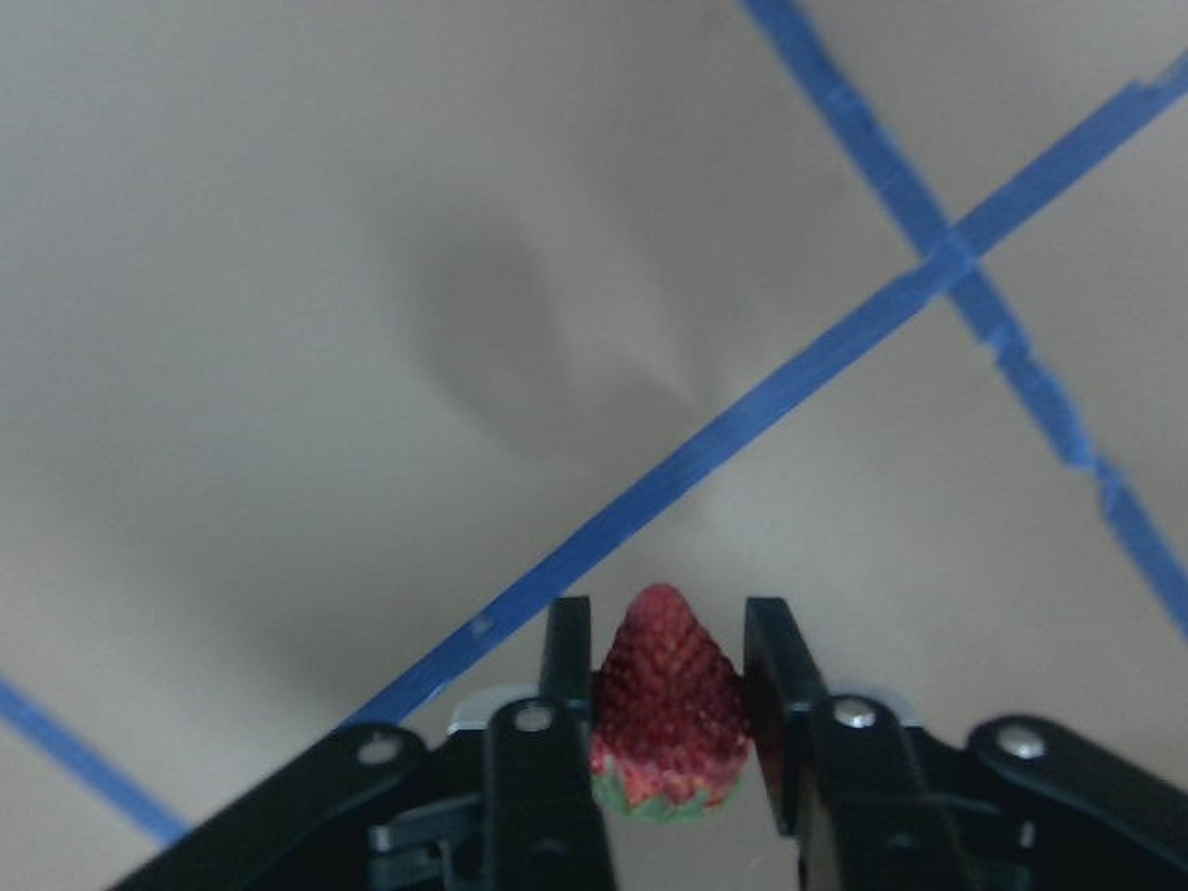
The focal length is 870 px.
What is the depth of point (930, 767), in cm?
10.9
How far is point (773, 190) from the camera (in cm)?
18.6
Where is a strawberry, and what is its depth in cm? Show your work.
Position in the image: (671, 741)
Edges: (670, 585), (670, 821)
Size in pixels = 821 - 585 = 236 px
Physical size ≈ 4.1 cm
Distance = focal length · physical size / size in pixels = 870 · 4.1 / 236 = 15.1 cm
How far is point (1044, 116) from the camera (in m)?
0.186
